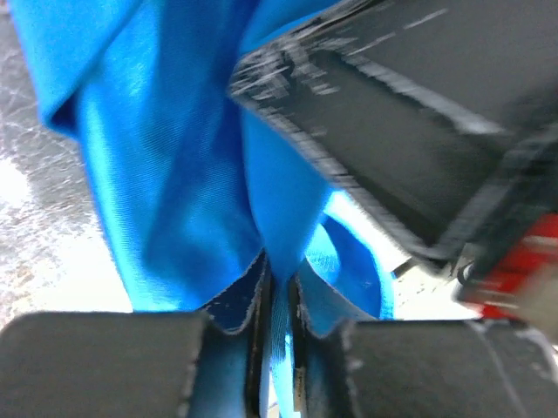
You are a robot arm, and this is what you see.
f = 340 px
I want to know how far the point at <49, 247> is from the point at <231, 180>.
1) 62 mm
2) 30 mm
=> 1
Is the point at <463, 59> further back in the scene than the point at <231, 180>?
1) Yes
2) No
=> 2
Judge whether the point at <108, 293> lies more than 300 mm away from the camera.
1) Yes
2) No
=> 2
